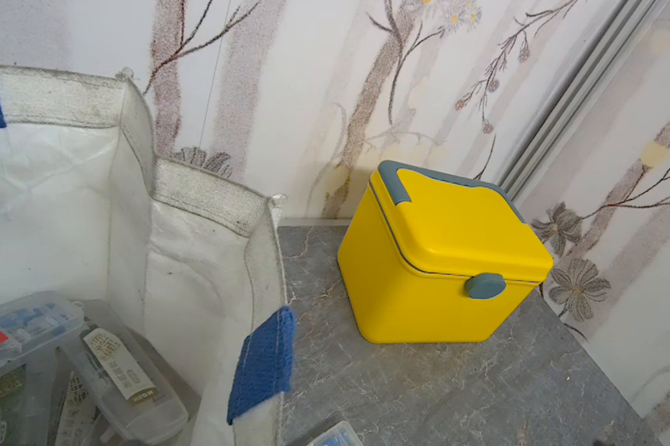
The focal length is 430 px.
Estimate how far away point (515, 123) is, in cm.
76.8
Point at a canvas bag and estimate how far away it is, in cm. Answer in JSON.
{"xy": [114, 223], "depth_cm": 30.1}
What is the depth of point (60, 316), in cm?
31.0
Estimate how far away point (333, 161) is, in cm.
61.5
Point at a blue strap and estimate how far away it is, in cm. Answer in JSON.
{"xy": [265, 363], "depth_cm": 18.3}
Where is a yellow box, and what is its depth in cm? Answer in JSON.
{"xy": [443, 258], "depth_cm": 42.9}
